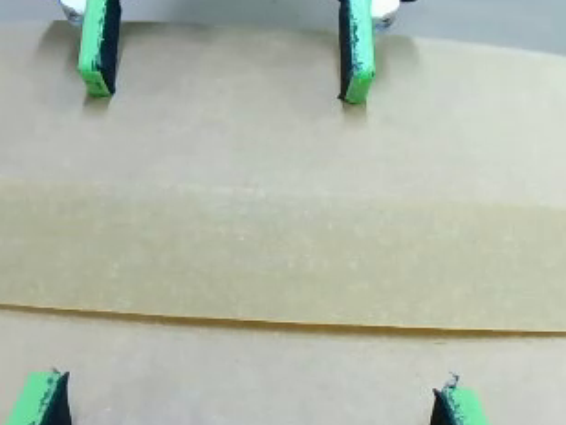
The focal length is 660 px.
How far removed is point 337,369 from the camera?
0.15 metres

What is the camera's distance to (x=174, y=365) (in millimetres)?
146

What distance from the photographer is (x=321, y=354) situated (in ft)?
0.50

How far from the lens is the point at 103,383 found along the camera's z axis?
0.14 metres

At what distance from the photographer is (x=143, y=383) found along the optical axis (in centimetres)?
14.2

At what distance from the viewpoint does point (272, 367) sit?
5.86 inches

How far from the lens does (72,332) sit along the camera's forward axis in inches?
5.93

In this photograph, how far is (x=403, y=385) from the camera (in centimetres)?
14.9

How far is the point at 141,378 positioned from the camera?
143 millimetres
